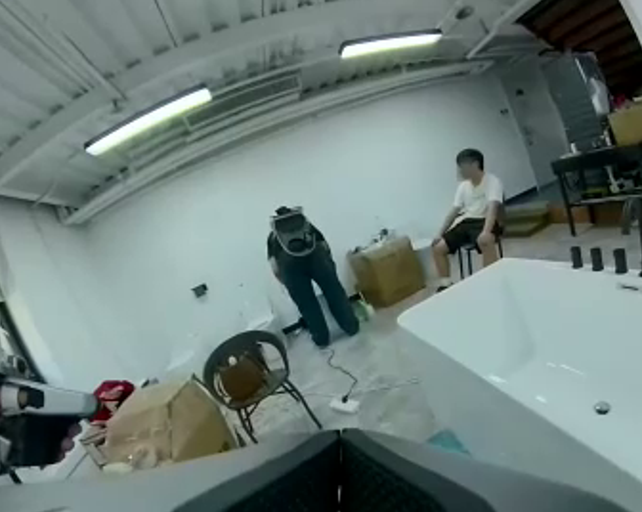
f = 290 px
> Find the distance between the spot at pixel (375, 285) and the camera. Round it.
Around 119 inches
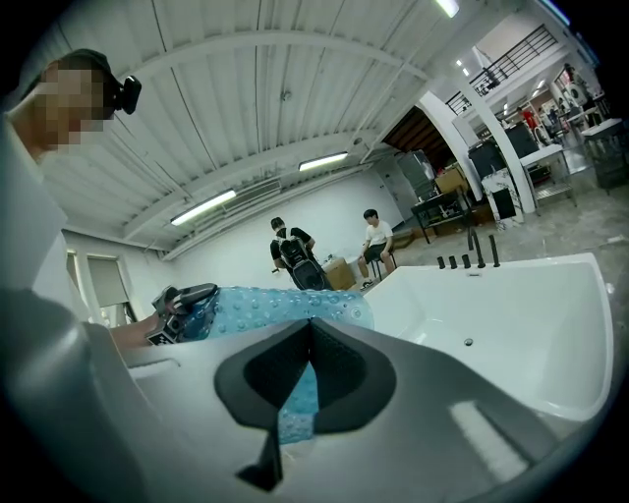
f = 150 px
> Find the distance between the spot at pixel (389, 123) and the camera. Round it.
Around 88 inches
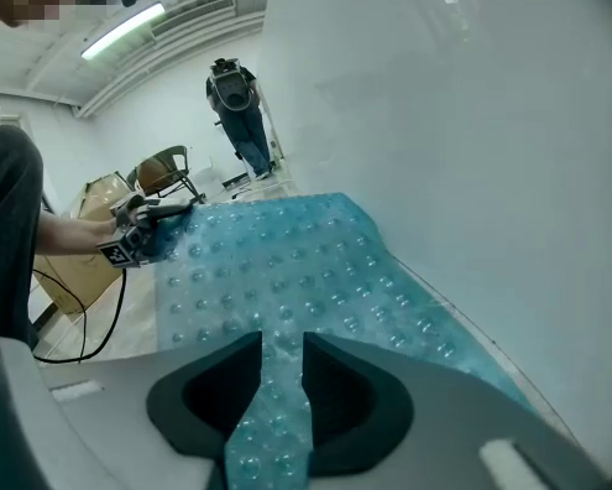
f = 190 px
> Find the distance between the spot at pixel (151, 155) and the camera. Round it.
Around 93 inches
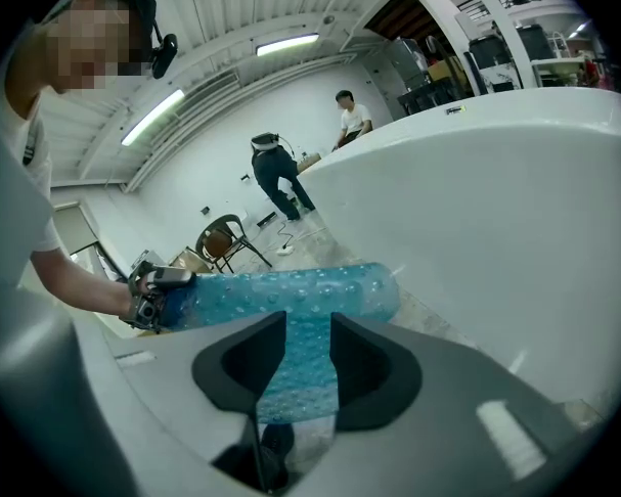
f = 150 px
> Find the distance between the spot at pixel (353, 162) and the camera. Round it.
Around 14 inches
